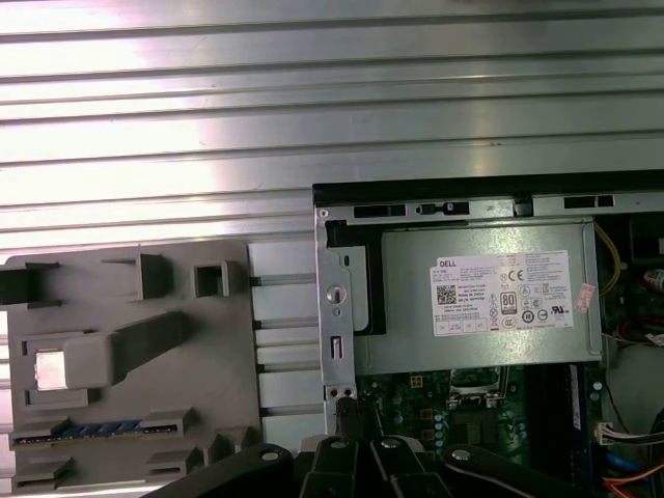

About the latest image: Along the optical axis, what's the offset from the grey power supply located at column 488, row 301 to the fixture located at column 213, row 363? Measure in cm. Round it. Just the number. 15
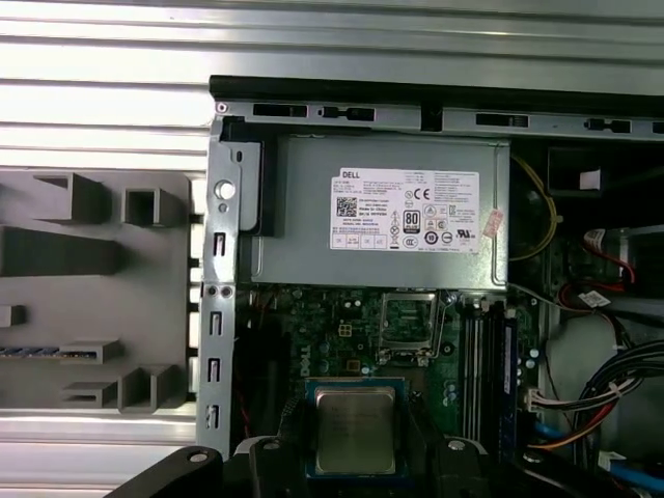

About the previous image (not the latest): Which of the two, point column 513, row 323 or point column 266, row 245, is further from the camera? point column 266, row 245
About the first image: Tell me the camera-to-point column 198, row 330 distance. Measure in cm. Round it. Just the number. 37
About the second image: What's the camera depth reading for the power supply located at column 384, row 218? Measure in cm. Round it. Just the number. 21
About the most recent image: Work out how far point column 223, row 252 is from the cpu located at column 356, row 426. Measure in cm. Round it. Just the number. 10
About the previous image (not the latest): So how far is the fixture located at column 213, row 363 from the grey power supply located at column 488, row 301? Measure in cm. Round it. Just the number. 25
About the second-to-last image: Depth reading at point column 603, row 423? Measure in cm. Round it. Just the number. 34
